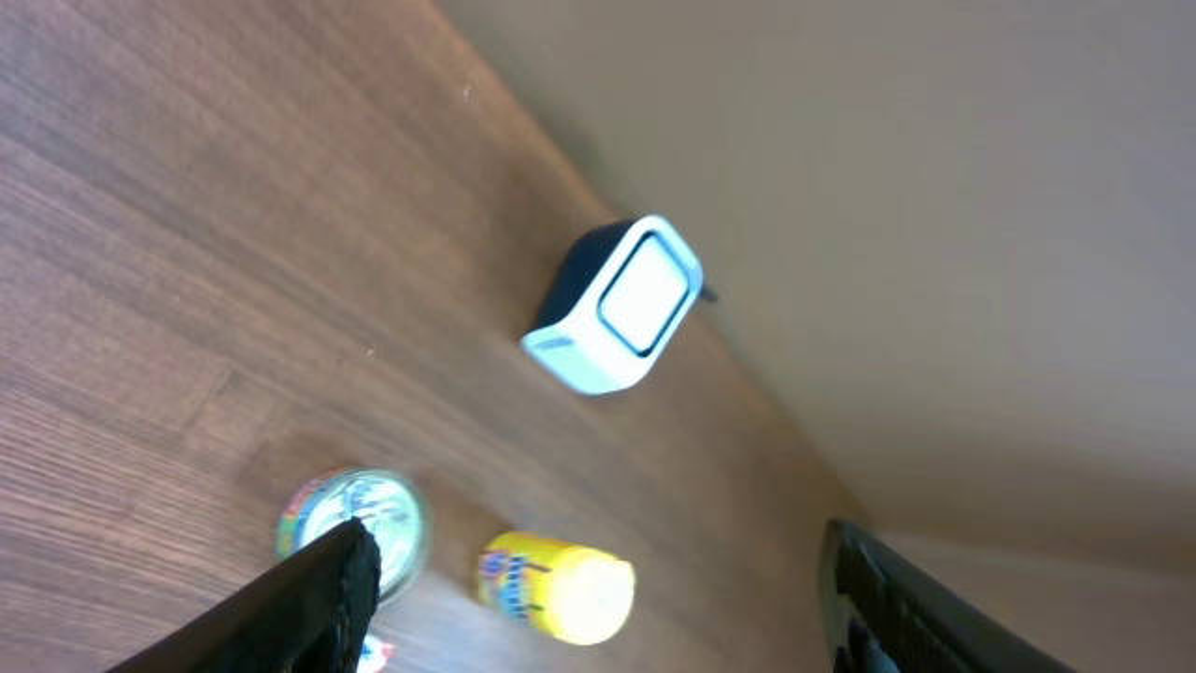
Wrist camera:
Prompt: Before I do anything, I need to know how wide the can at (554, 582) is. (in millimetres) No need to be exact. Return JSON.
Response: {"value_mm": 54}

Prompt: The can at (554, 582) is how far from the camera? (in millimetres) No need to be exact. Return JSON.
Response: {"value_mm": 361}

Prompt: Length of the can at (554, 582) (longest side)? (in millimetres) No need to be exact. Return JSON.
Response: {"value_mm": 107}

